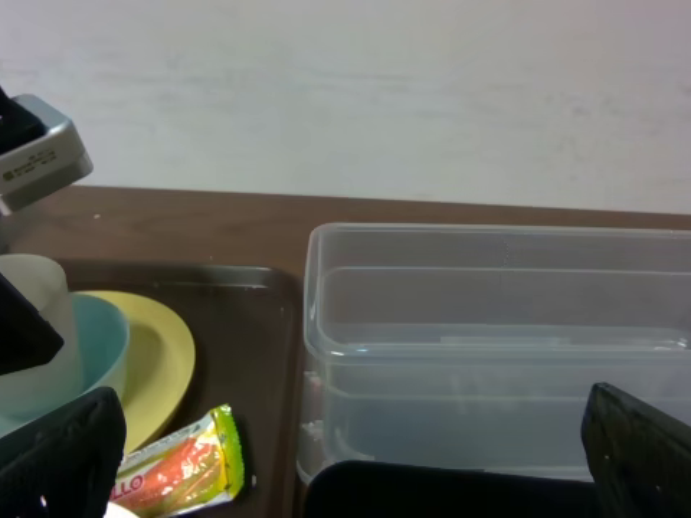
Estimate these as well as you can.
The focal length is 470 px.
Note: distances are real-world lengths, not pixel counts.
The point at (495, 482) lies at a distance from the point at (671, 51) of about 54.6 cm.
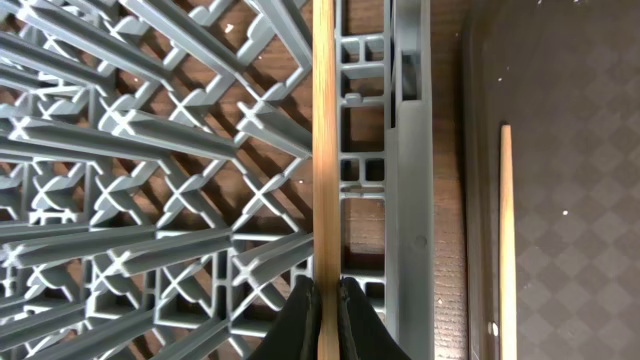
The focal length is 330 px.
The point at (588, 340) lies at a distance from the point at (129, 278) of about 26.4 cm.
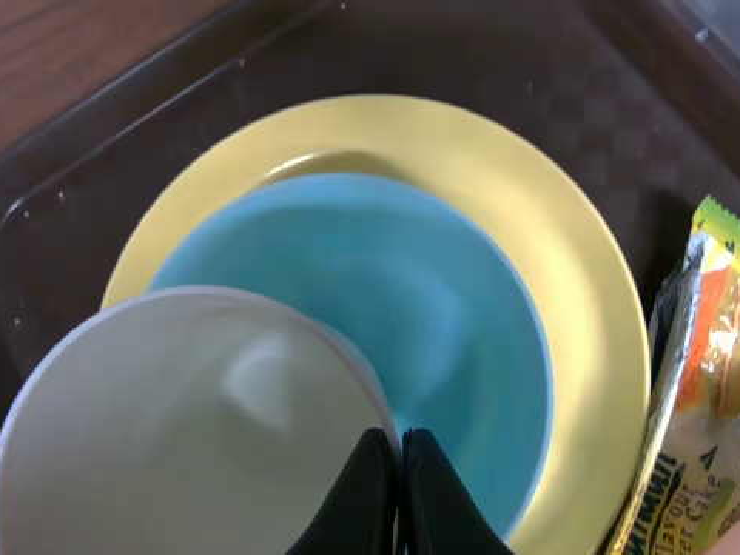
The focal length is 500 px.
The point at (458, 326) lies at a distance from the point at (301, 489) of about 6.4 cm.
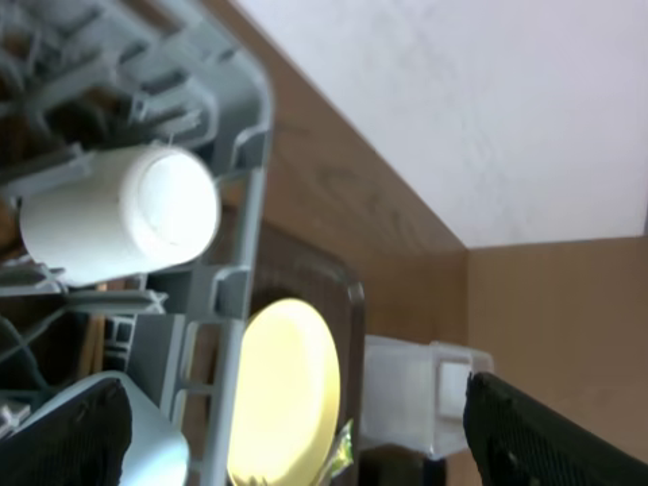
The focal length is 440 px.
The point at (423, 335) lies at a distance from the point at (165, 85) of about 64.3 cm.
